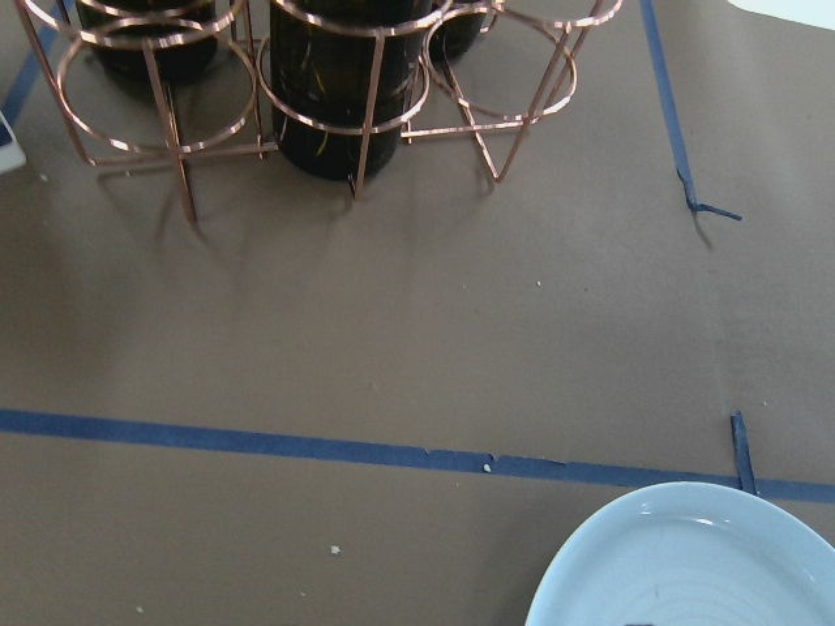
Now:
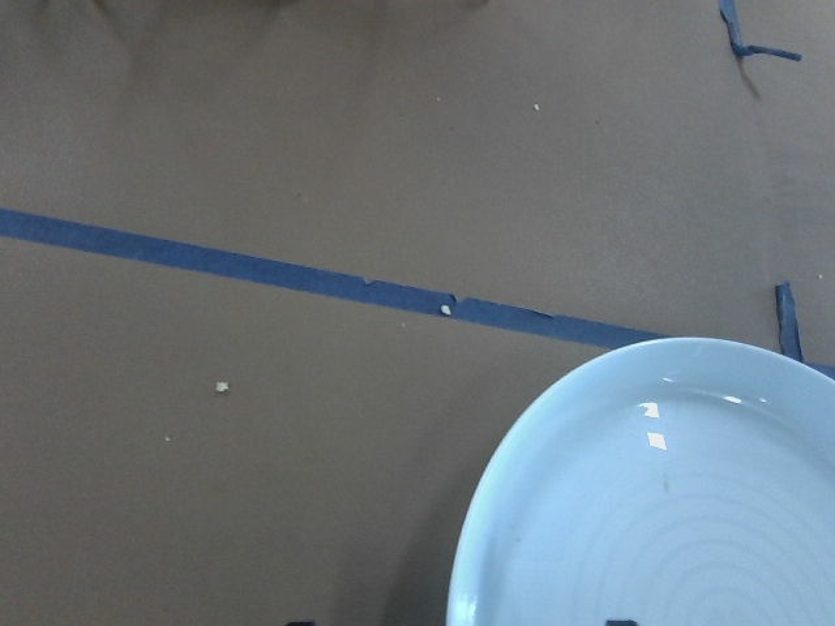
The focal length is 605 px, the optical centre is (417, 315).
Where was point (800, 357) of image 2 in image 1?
[751, 477]
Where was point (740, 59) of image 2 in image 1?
[694, 213]
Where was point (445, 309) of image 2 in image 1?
[486, 467]
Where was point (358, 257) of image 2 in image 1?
[418, 431]
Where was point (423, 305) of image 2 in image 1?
[470, 466]
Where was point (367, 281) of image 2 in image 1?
[427, 450]
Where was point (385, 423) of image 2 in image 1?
[453, 565]
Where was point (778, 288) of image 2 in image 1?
[732, 418]
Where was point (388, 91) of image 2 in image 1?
[425, 284]
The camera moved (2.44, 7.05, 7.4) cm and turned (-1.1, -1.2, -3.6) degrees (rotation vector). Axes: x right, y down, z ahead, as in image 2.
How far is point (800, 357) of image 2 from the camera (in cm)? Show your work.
Match in image 1: (751, 477)
Lens distortion: small
With the camera's turn undone = (751, 477) rotated by (1.1, 1.2, 3.6) degrees = (755, 488)
Parallax in y = 488 − 357 = 131 px
Pixels from centre = 488 − 315 = 173 px
Depth = (focal length × move down − pixels from centre × move ahead) / parallax = (605 × 7.05 − 173 × 7.4) / 131 = (4265.25 − 1280.2) / 131 = 2985.05 / 131 = 22.8 cm
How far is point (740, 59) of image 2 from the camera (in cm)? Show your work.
Match in image 1: (694, 213)
Lens distortion: small
With the camera's turn undone = (694, 213) rotated by (1.1, 1.2, 3.6) degrees = (717, 218)
Parallax in y = 218 − 59 = 159 px
Pixels from centre = 218 − 315 = -97 px
Depth = (focal length × move down − pixels from centre × move ahead) / parallax = (605 × 7.05 − (-97) × 7.4) / 159 = (4265.25 − (-717.8)) / 159 = 4983.05 / 159 = 31.3 cm
